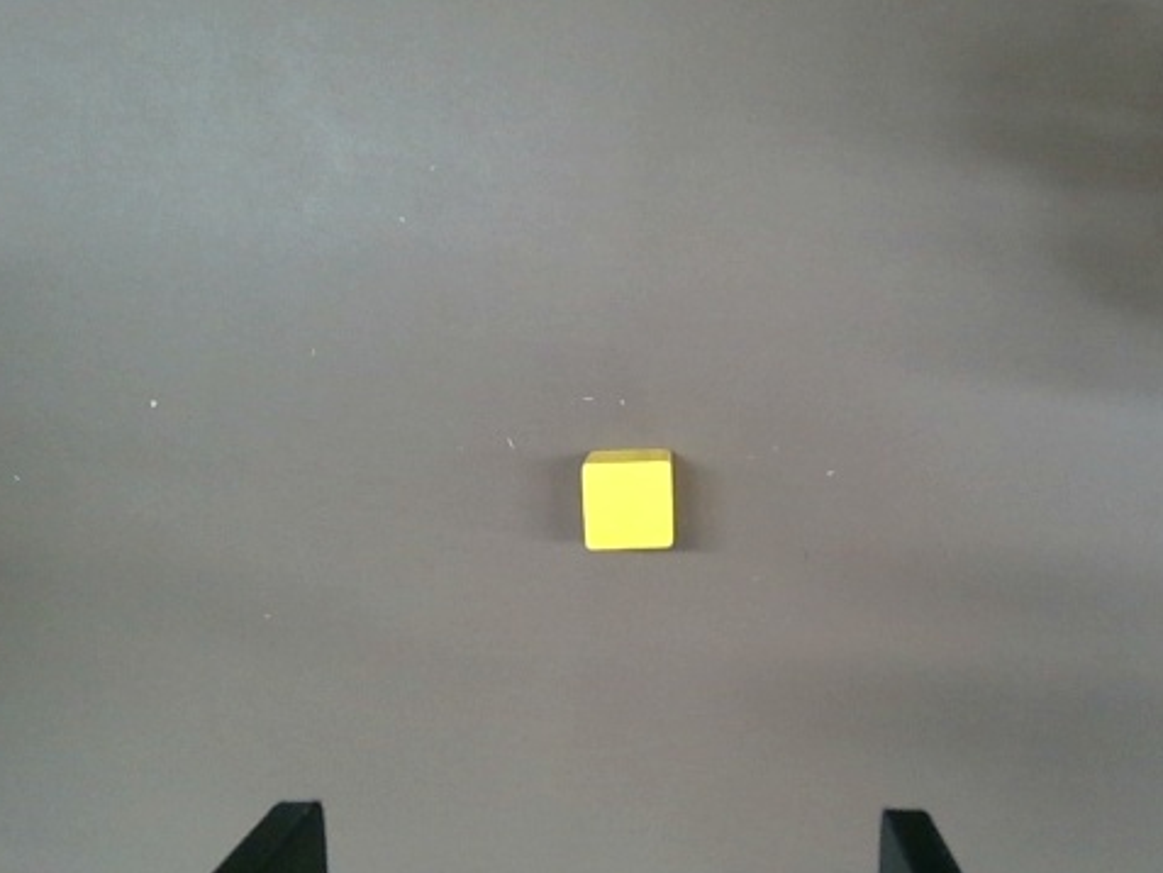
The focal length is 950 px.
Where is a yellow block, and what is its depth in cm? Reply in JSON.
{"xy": [627, 484], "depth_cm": 51.7}
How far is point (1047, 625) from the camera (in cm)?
57.7
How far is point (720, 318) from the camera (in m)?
0.550
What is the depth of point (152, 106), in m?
0.537
